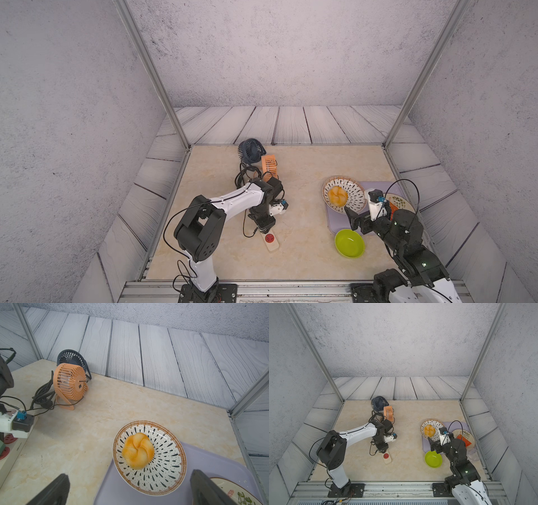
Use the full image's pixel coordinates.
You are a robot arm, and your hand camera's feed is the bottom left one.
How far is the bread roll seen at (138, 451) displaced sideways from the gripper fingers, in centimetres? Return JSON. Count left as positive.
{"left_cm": -3.6}
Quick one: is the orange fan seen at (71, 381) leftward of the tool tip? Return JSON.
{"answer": true}
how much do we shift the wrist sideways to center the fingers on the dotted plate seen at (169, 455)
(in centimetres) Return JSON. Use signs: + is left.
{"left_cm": -12.7}
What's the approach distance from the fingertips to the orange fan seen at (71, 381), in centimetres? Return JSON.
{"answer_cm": 33.7}
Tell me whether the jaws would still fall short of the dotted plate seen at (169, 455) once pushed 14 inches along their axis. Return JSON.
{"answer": false}
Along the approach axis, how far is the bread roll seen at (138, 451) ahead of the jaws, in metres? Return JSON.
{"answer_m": 0.161}
